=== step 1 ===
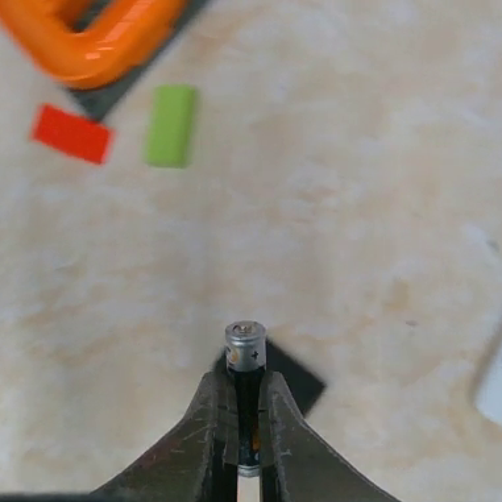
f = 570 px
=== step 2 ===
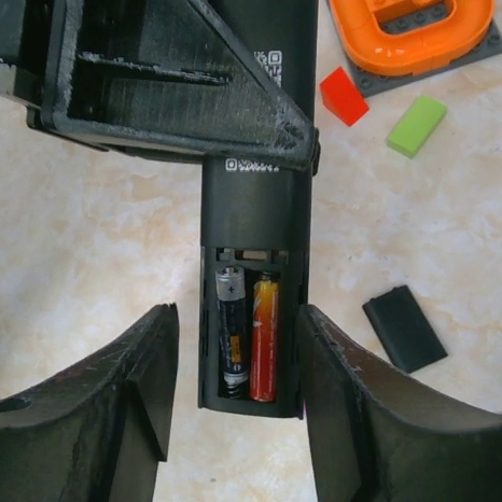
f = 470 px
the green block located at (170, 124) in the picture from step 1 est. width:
1 inch.
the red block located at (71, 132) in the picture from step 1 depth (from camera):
15 inches.
